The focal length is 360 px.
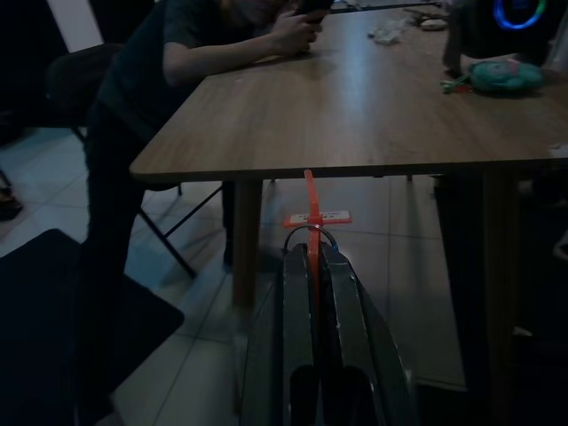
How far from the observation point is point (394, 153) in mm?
446

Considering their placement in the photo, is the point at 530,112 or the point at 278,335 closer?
the point at 278,335

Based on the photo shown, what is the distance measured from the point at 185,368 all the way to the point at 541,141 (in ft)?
3.25

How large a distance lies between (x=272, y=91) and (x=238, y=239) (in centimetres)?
28.8

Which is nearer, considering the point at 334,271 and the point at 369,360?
the point at 369,360

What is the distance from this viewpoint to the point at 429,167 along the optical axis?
419mm

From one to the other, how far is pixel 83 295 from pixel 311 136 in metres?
0.77

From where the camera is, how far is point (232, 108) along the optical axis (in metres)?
0.63

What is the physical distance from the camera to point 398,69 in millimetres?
720

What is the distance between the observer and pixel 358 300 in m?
0.08

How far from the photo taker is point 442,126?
1.624 feet

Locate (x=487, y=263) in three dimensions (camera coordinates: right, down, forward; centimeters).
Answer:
(37.1, 9.4, 65.0)

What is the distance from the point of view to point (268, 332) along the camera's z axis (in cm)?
7.5

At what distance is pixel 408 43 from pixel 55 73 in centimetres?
99.7

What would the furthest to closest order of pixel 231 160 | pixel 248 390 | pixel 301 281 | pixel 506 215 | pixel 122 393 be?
pixel 122 393 → pixel 506 215 → pixel 231 160 → pixel 301 281 → pixel 248 390

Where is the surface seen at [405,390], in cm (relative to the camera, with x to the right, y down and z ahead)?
(2.2, 3.2, 6.4)

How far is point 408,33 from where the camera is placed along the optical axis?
0.97 meters

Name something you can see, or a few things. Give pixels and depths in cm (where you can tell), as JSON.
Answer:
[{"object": "keys", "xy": [315, 232]}, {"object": "orange strap", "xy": [313, 215], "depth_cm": 12.2}]
